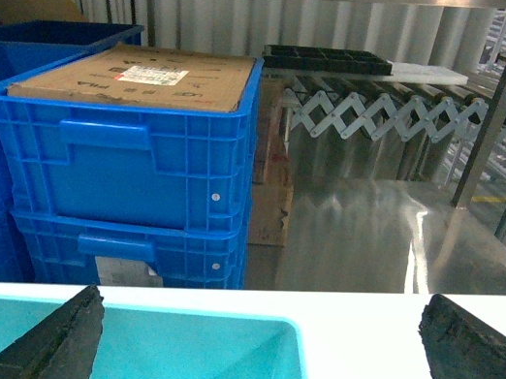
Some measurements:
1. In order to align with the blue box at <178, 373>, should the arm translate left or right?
left
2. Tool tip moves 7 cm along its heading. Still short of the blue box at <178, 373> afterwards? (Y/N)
Y
